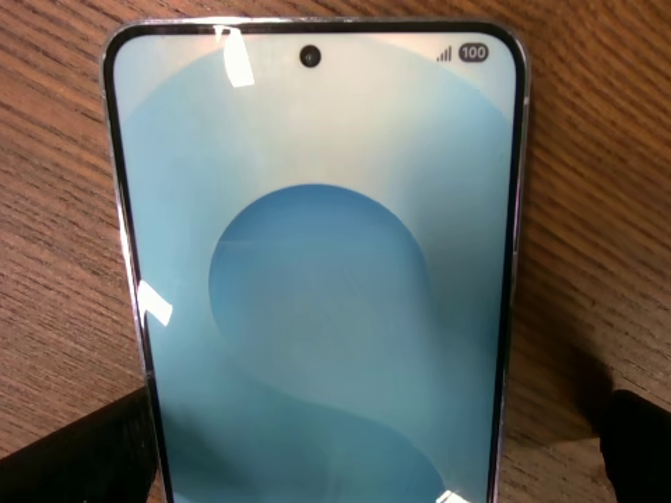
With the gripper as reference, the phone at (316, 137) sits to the left.
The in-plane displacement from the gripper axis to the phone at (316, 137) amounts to 0.012m left and 0.056m up.
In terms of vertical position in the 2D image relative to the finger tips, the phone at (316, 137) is further up.
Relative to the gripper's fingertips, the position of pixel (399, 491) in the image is lower.
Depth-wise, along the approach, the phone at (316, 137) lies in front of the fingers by 0.008m.
